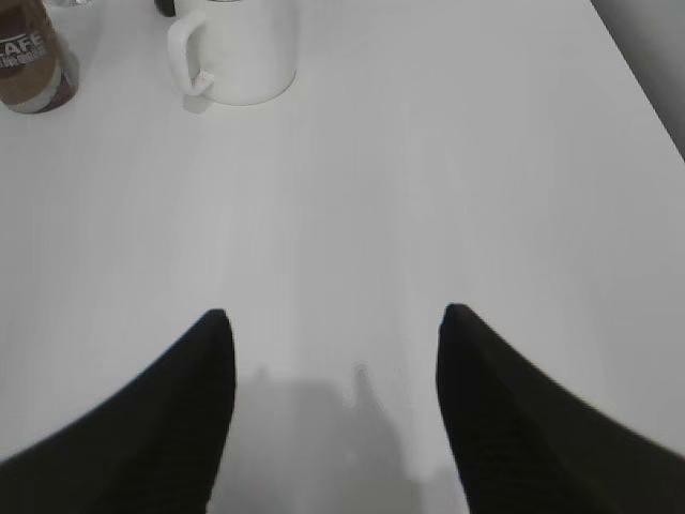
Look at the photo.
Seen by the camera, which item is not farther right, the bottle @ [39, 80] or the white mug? the bottle
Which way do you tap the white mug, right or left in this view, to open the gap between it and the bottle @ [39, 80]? right
